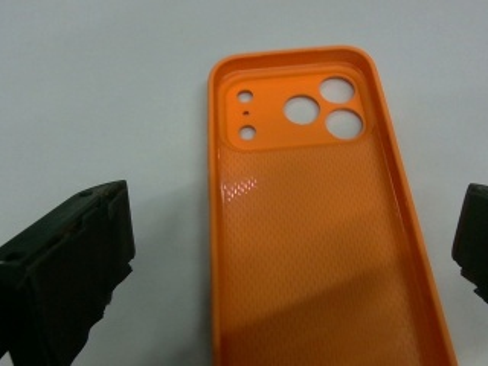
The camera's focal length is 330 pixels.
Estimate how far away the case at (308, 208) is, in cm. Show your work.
True size ~ 7.7 cm
Edges: (210, 210), (413, 206)
Apparent size = sqrt((413 - 210)**2 + (210 - 206)**2) = 203 px
Depth = focal length * true size / apparent size = 330 * 7.7 / 203 = 12.5 cm
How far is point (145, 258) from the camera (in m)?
0.129
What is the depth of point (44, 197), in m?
0.143
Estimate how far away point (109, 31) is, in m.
0.185
